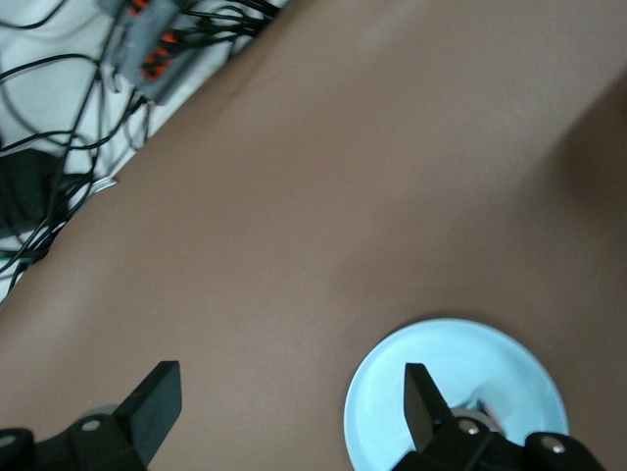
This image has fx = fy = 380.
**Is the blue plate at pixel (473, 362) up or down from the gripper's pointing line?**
down

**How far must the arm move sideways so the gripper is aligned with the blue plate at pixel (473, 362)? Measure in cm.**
right: 15.1 cm

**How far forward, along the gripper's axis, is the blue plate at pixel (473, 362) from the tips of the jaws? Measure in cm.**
17.0 cm

